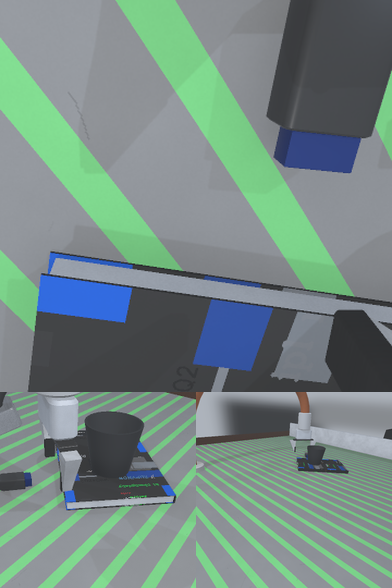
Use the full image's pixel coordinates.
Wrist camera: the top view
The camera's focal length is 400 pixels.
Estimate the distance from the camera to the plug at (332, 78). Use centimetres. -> 9.8 cm
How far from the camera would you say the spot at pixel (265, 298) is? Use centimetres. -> 13.2 cm
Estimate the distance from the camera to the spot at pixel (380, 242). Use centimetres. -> 13.8 cm
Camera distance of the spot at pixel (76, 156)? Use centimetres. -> 11.4 cm
